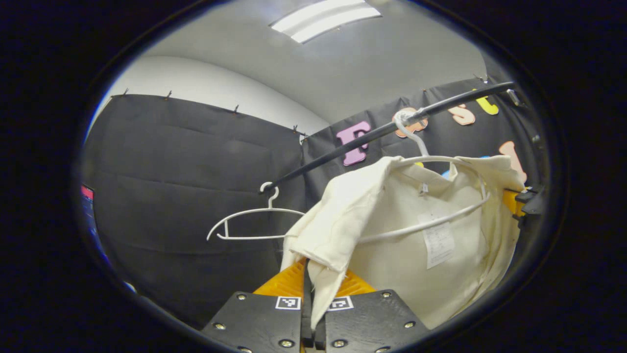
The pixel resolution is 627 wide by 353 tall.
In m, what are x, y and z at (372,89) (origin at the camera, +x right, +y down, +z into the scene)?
(1.072, -1.858, 2.273)

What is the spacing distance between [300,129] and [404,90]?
7.519ft

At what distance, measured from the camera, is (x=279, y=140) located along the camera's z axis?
1.359m

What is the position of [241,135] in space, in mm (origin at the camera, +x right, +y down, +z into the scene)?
(-563, -395, 1099)

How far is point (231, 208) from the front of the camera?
800mm

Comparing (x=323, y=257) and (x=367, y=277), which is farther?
(x=367, y=277)

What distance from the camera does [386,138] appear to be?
981mm

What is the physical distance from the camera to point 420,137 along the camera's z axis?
0.821 metres

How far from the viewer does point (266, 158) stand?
115.5 cm

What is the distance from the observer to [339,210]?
146 millimetres

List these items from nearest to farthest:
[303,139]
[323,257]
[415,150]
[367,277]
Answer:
[323,257]
[367,277]
[415,150]
[303,139]

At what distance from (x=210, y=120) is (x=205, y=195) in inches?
26.94

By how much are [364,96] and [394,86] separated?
2.141ft

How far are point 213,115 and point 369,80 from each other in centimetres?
254.2

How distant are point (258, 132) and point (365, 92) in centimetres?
226.5

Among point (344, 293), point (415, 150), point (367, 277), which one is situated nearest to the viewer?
point (344, 293)

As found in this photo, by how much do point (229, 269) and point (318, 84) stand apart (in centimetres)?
305.0

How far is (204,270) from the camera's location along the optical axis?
0.531 m

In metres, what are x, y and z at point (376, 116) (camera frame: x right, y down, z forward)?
(0.513, -0.570, 1.098)

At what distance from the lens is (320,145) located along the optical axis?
4.514ft

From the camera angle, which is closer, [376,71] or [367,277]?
[367,277]

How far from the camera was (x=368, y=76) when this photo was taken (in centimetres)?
204.5

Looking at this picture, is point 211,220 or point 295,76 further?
point 295,76
